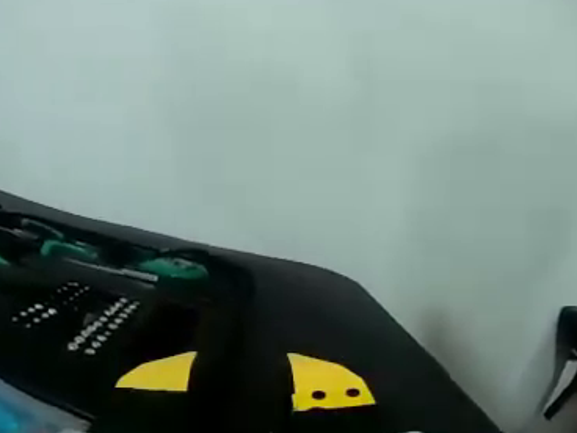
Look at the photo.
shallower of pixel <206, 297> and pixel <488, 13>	Pixel <206, 297>
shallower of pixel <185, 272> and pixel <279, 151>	Pixel <185, 272>
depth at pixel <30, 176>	55.6 cm
